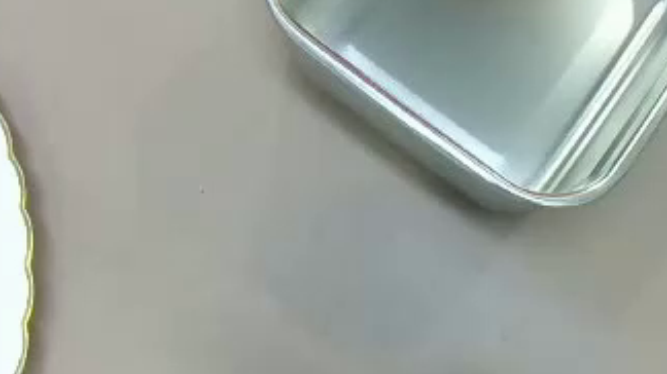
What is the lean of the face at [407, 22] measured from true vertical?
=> 89 degrees
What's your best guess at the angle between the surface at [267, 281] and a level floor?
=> 0 degrees
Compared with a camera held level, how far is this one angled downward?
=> 77 degrees
